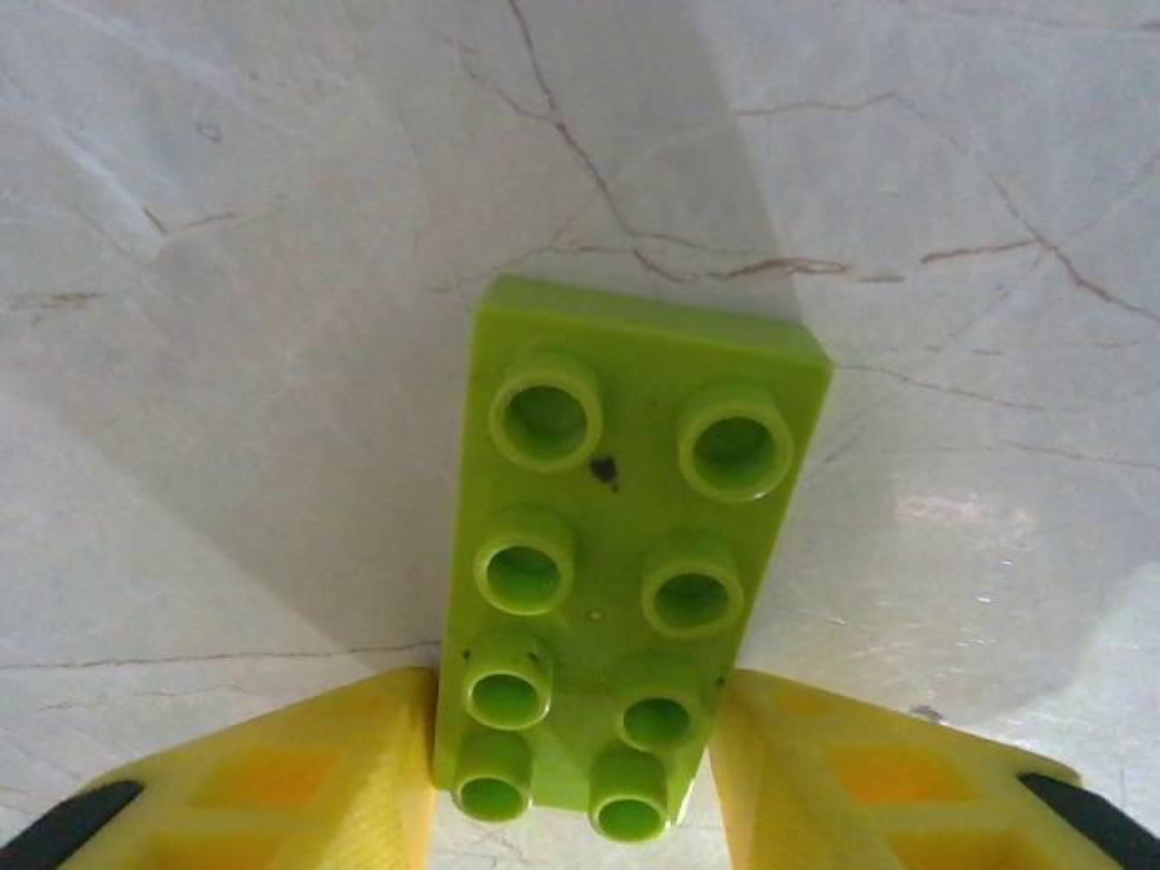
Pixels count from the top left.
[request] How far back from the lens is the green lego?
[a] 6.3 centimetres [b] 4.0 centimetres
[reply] a
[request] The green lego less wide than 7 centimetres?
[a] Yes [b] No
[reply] a
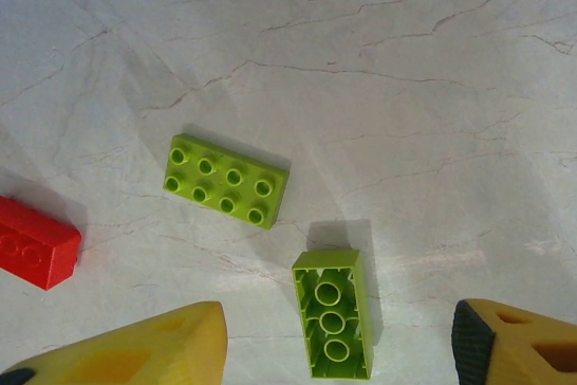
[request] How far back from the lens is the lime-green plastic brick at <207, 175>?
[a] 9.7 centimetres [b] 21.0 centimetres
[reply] b
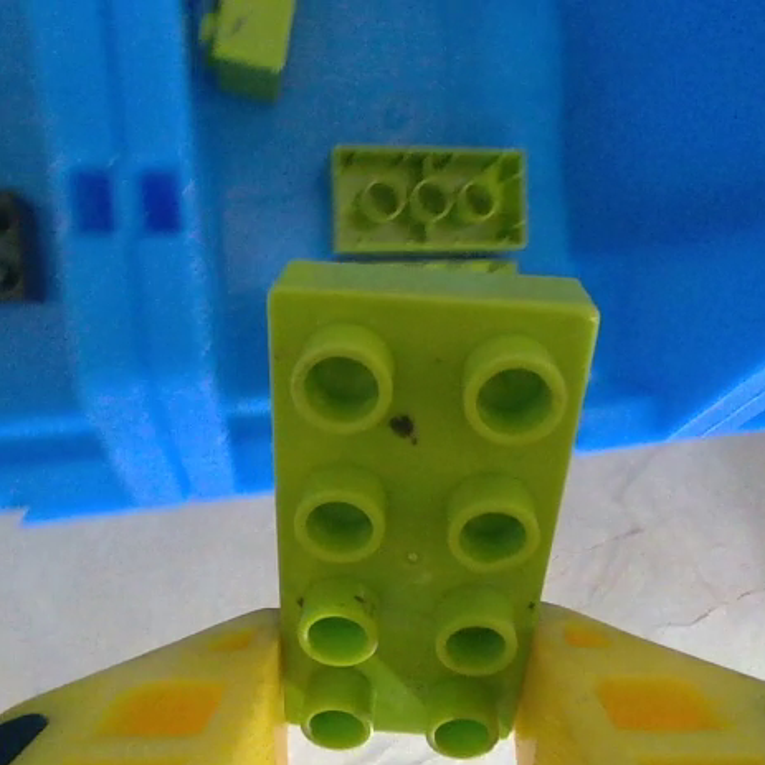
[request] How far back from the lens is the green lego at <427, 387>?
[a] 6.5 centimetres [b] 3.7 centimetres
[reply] a
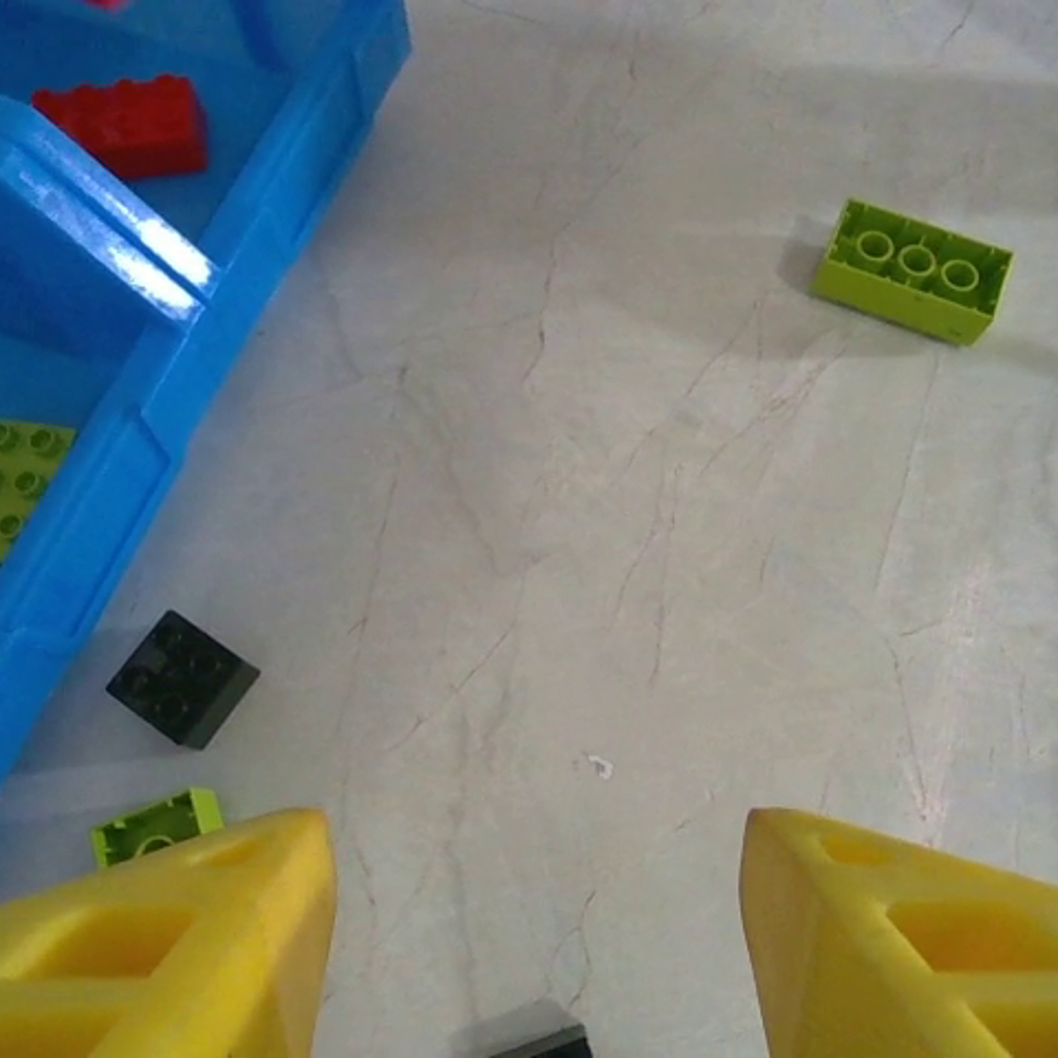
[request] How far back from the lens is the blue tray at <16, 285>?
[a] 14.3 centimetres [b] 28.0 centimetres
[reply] b
